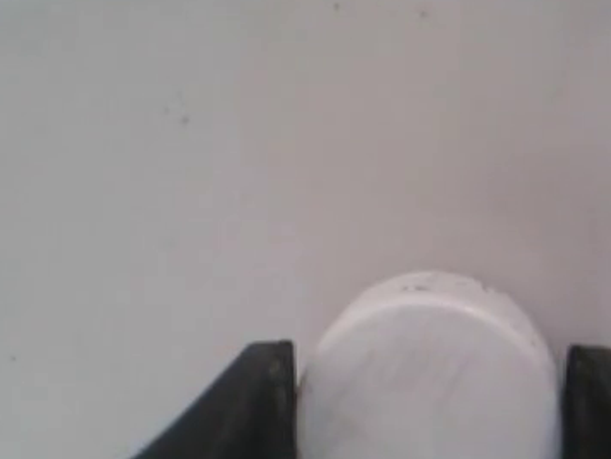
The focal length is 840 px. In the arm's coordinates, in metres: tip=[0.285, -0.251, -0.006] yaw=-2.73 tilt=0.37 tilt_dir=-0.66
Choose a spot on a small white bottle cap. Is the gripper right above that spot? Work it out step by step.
Small white bottle cap: pixel (429, 437)
Where the gripper would land: (441, 409)
Error right in the picture ≈ 0.001 m
Error up in the picture ≈ 0.001 m
Picture right, in the arm's axes = (cos(yaw), sin(yaw)) = (cos(-2.73), sin(-2.73)) = (-0.916, -0.400)
Picture up, in the arm's axes = (-sin(yaw), cos(yaw)) = (0.400, -0.916)
Move = error right × picture right + error up × picture up = 0.001 × (-0.916, -0.400) + 0.001 × (0.400, -0.916) = (-0.001, -0.001) m
Target = tip + move = (0.285, -0.251) + (-0.001, -0.001) = (0.284, -0.252) m
Length of the move = √((-0.001)² + (-0.001)²) = 0.001 m
Lined up (within 0.02 m)? 0.001 < 0.02, so yes
